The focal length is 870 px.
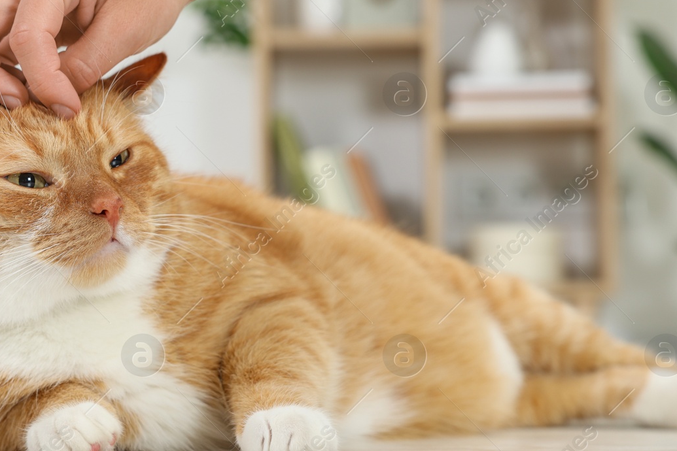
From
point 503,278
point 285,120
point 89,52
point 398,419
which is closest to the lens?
point 89,52

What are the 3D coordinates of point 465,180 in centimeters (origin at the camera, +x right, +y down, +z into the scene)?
(56, -20, 389)

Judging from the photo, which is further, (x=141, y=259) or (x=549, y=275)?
(x=549, y=275)

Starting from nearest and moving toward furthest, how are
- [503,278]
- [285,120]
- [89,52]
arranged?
[89,52] → [503,278] → [285,120]

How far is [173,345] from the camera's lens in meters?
1.37

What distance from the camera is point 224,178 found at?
187 centimetres

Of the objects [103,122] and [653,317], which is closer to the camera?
[103,122]

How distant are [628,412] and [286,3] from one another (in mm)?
2658

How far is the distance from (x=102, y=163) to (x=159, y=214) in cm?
12

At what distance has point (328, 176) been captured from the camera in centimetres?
350

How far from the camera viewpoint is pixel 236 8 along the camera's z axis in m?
3.73

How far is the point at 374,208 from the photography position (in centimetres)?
360

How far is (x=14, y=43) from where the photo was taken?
1.19 metres

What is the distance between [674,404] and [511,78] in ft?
6.80

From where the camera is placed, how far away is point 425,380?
1649 millimetres

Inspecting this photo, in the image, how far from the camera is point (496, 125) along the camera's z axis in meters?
3.49

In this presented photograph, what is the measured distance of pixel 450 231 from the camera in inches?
153

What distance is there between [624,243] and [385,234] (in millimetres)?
2281

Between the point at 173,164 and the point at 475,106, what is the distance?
2.04 metres

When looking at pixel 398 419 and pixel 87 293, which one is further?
pixel 398 419

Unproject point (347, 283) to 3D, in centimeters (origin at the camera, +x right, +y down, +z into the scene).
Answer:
(2, 11, 167)

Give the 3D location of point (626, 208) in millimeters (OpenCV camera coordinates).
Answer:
(1269, -77, 3928)

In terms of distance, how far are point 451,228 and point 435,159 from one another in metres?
0.51
